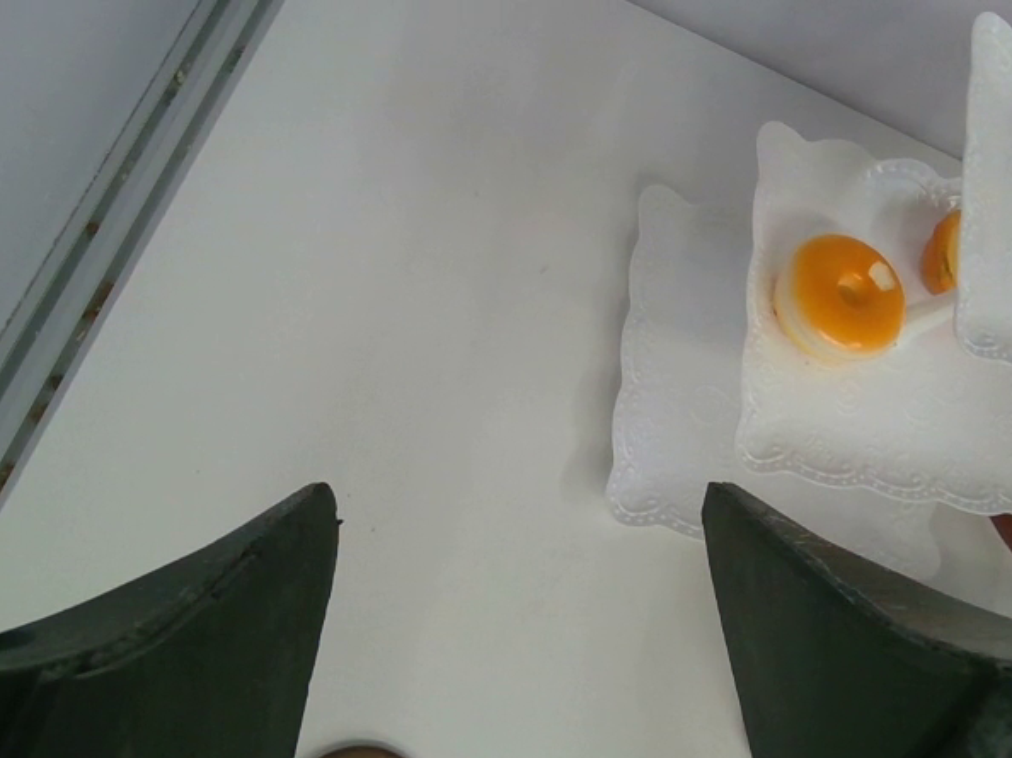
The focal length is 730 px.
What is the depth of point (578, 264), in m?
0.519
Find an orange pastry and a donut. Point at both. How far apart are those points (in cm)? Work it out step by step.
Orange pastry: at (937, 256), depth: about 39.0 cm
Donut: at (839, 285), depth: about 36.8 cm
Difference in the image plane: about 6.6 cm
Depth difference = 39.0 - 36.8 = 2.2 cm
Total distance = sqrt(difference in the image plane^2 + depth difference^2) = sqrt(6.6^2 + 2.2^2) = 7.0 cm
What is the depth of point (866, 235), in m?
0.402
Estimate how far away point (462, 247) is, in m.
0.501
